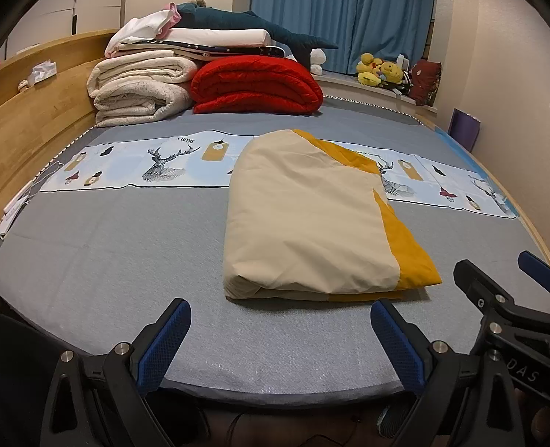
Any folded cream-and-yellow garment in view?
Yes
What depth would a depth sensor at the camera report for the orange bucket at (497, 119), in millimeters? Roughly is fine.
Not in view
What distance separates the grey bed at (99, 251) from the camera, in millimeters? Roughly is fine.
330
